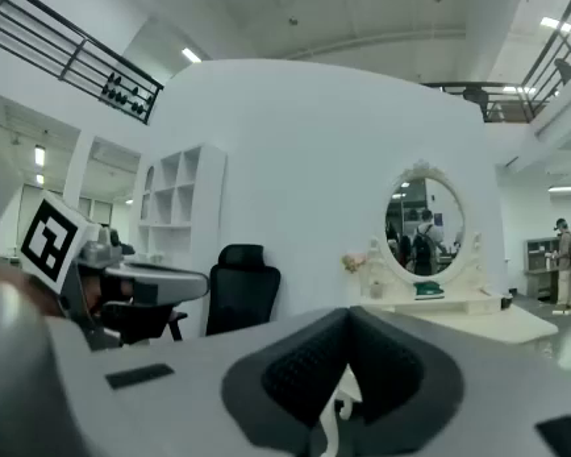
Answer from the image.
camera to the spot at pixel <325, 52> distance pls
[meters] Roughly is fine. 4.3 metres
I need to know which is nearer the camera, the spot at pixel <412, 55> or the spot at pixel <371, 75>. The spot at pixel <371, 75>
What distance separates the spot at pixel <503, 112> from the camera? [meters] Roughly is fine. 1.6 metres
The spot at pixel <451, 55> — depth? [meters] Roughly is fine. 2.7 metres
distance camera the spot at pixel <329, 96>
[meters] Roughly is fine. 1.3 metres
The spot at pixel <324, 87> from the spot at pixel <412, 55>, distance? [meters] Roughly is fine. 4.7 metres
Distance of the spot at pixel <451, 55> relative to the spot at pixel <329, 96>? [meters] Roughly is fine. 5.1 metres
